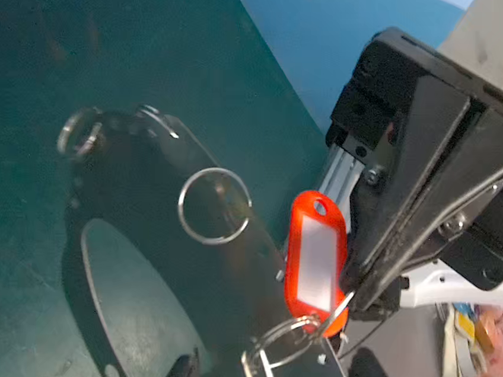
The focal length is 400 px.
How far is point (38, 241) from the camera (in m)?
0.32
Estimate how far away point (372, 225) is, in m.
0.12
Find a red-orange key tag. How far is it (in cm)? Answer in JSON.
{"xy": [314, 257], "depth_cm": 13.7}
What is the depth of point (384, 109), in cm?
18.0
